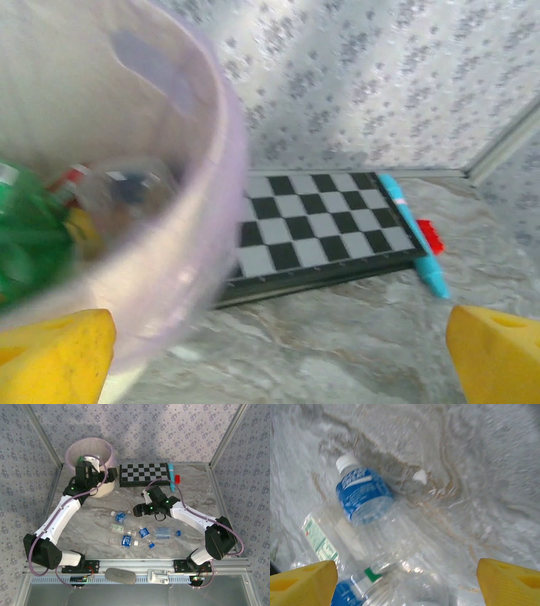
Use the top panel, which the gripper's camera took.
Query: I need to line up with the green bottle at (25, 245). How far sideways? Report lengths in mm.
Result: Should be 164 millimeters left.
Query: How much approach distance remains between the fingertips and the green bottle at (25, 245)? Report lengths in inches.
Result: Roughly 4.3 inches.
